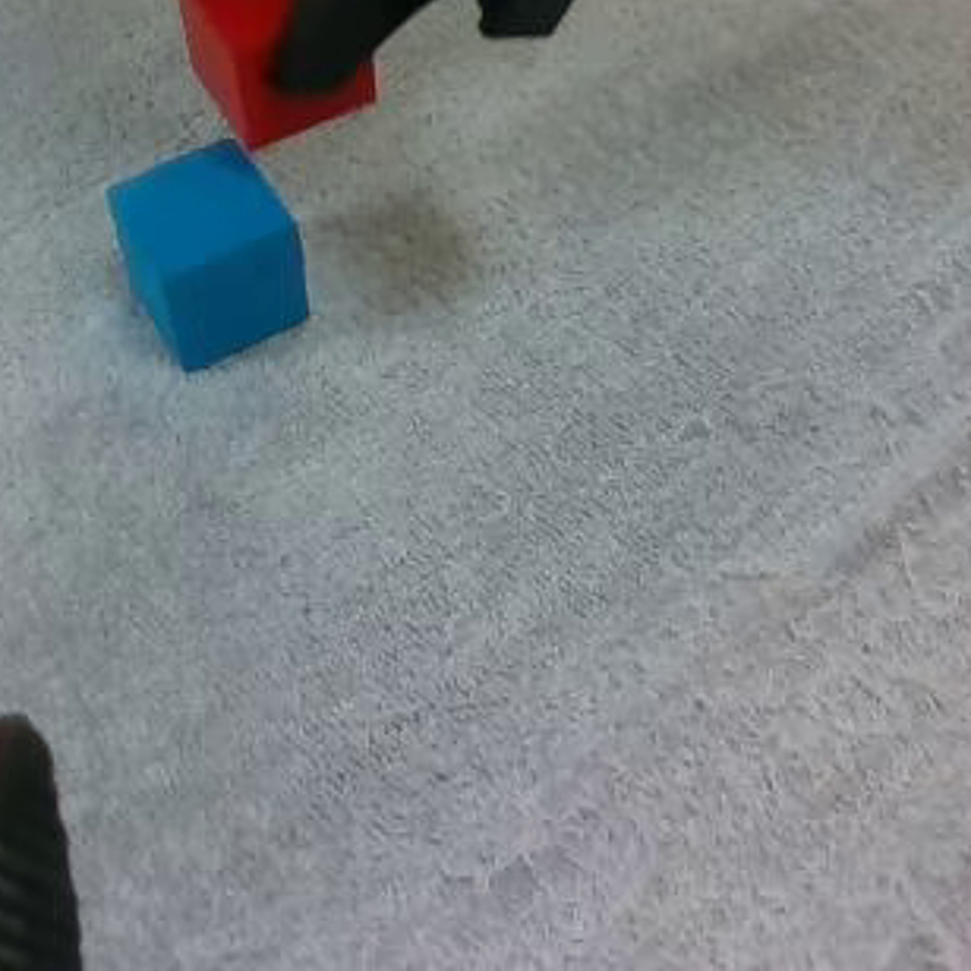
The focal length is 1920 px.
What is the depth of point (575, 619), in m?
0.45
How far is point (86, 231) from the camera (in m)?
0.55
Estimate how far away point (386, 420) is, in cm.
49.2
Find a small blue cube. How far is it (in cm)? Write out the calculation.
Position in the image: (206, 231)
Opposite edges: (171, 163), (253, 340)
Apparent size = √((253 - 171)² + (340 - 163)²) = 195 px
Actual size ≈ 5.1 cm
Distance = focal length · actual size / apparent size = 1920 · 5.1 / 195 = 50.2 cm
